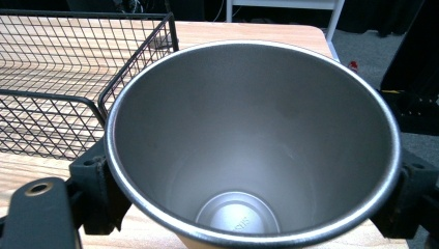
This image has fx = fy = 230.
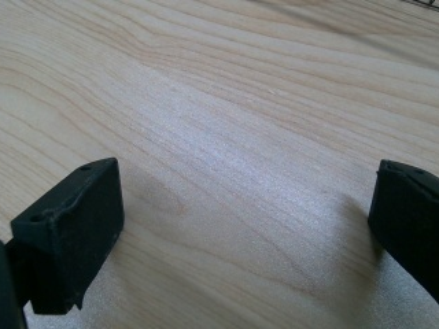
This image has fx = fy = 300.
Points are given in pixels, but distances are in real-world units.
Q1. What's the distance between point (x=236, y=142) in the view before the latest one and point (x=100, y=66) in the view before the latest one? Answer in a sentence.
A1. Point (x=100, y=66) in the view before the latest one lies at a distance from point (x=236, y=142) in the view before the latest one of about 10.4 in.

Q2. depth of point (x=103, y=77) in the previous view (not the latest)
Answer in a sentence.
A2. Point (x=103, y=77) in the previous view (not the latest) is at a depth of 11.3 in.

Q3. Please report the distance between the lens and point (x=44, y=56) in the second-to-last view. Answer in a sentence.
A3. The camera sees point (x=44, y=56) in the second-to-last view at a depth of 13.0 in.

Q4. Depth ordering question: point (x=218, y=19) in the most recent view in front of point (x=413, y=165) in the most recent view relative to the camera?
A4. no

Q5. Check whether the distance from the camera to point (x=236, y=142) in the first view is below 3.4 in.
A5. no

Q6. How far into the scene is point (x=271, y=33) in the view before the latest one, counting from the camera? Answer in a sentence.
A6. The camera sees point (x=271, y=33) in the view before the latest one at a depth of 14.2 in.

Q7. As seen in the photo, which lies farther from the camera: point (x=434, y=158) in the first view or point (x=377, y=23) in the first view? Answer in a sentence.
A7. Comparing point (x=434, y=158) in the first view with point (x=377, y=23) in the first view, the object at greater depth is point (x=377, y=23) in the first view.

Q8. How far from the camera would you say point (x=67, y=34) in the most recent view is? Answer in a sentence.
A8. By my estimate, point (x=67, y=34) in the most recent view is 5.5 in from the camera.

